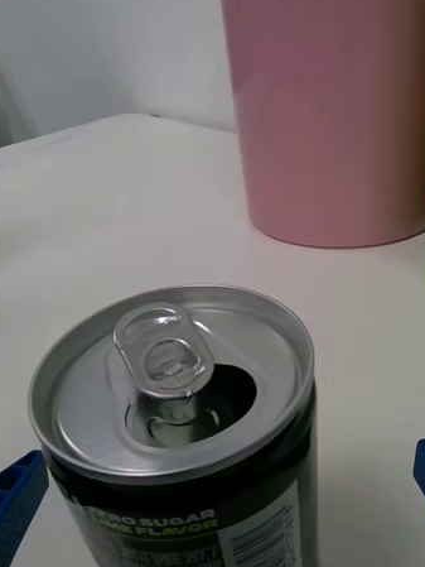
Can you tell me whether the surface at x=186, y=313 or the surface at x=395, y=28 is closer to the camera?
The surface at x=186, y=313.

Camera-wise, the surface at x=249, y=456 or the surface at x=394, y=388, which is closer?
The surface at x=249, y=456.

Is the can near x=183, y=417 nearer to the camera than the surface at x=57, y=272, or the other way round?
The can near x=183, y=417.

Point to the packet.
I don't see a packet.

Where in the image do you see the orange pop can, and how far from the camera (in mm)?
I can't find the orange pop can in this picture.

